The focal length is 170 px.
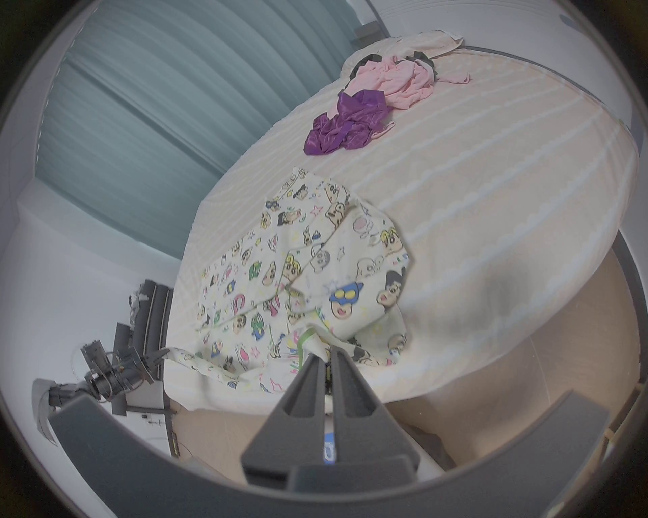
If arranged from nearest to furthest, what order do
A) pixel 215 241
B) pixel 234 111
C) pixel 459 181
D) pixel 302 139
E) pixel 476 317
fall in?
pixel 476 317
pixel 459 181
pixel 302 139
pixel 215 241
pixel 234 111

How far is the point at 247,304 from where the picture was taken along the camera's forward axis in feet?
1.165

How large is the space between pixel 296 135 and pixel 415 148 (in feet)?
1.870

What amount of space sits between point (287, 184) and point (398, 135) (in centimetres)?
31.2

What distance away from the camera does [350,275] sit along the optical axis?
0.805ft

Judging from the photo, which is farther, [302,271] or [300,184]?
[300,184]

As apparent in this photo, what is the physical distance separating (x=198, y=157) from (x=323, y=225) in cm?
171.5

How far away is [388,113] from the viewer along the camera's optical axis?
0.366 m

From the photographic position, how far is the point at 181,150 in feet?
3.703

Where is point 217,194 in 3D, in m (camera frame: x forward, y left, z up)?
(1.020, 0.709, 0.443)

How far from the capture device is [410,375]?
0.167 m

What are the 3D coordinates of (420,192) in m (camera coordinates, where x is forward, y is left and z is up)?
(0.242, -0.152, 0.106)

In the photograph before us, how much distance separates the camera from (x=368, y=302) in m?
0.207

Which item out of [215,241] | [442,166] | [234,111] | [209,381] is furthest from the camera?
[234,111]

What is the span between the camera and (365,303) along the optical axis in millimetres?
208

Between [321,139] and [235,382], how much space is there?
0.616 m

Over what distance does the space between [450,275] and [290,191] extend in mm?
409

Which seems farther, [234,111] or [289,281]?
[234,111]

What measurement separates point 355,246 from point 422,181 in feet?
0.511

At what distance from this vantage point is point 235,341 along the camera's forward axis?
33.1 cm

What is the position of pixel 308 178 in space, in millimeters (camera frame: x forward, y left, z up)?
(411, 35, 203)

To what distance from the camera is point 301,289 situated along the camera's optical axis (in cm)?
28.6

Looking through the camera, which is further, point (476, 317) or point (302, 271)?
point (302, 271)
